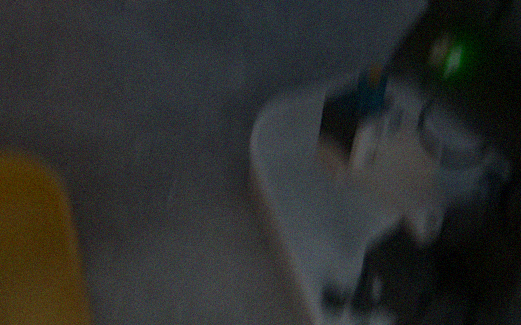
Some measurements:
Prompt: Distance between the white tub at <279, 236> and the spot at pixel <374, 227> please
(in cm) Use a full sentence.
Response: The distance separating the white tub at <279, 236> and the spot at pixel <374, 227> is roughly 12.4cm.

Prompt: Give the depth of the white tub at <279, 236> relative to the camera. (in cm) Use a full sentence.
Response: The camera sees the white tub at <279, 236> at a depth of 25.2cm.

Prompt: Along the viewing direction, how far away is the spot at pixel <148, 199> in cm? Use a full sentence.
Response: In this image, the depth of the spot at pixel <148, 199> is roughly 29.3cm.

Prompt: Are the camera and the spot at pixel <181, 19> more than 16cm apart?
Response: yes

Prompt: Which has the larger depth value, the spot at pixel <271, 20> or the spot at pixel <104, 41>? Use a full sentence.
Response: When the spot at pixel <271, 20> and the spot at pixel <104, 41> are compared by camera distance, the farther is the spot at pixel <271, 20>.

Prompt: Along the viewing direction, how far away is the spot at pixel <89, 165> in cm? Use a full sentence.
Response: The distance from the camera to the spot at pixel <89, 165> comes out to 29.4cm.

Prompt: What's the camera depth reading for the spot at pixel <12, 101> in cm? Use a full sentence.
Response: Measured from the camera, the spot at pixel <12, 101> is 30.4cm away.

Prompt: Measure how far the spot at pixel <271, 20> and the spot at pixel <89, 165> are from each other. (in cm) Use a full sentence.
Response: The actual distance between the spot at pixel <271, 20> and the spot at pixel <89, 165> is close to 26.1cm.

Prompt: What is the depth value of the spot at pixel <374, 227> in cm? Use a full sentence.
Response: The distance between the lens and the spot at pixel <374, 227> is 33.0cm.

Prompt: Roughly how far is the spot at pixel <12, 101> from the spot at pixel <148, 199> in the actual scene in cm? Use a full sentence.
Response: The spot at pixel <12, 101> and the spot at pixel <148, 199> are 15.9cm apart.

